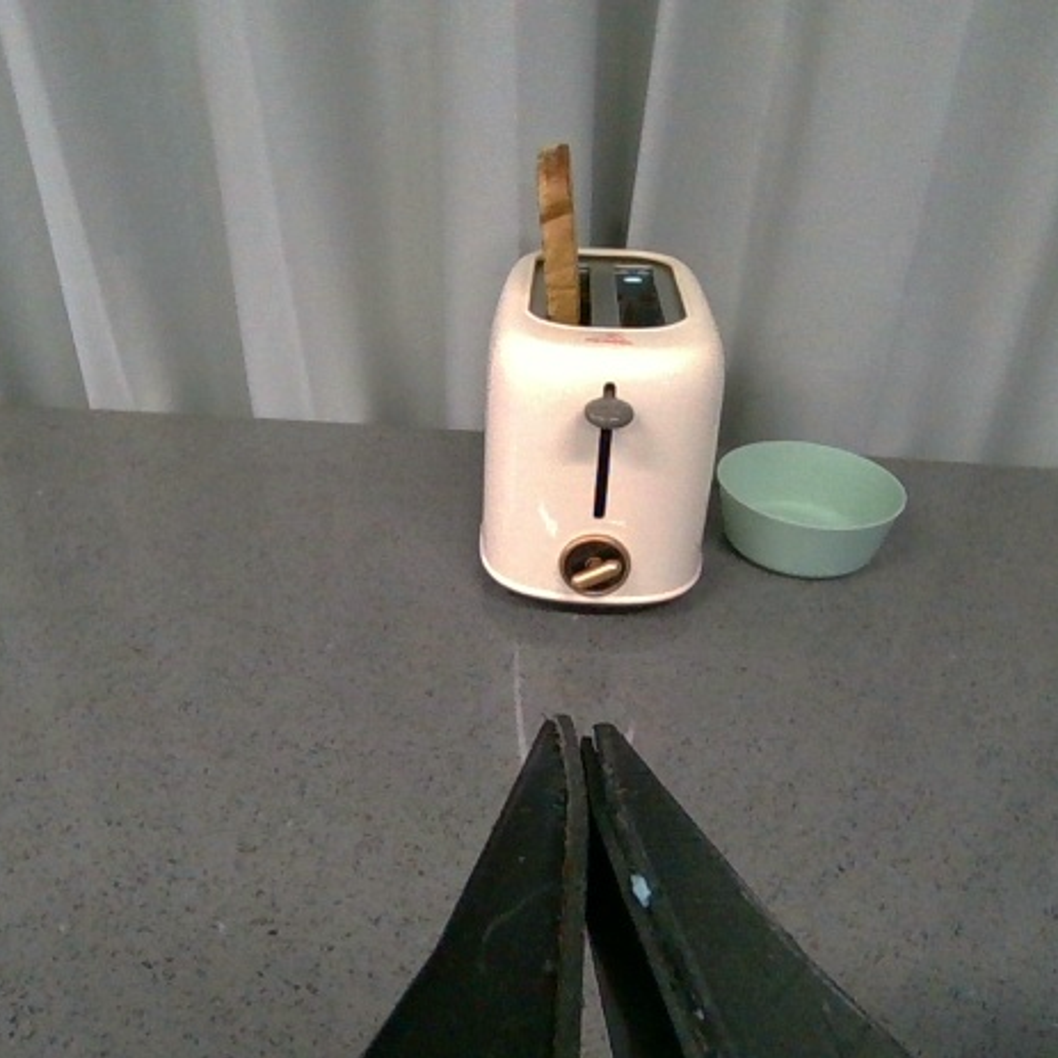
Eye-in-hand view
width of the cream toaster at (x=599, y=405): 12.3 cm
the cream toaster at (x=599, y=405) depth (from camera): 44.9 cm
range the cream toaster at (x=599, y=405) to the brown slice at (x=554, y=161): 15.5 cm
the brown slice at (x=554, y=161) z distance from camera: 50.2 cm
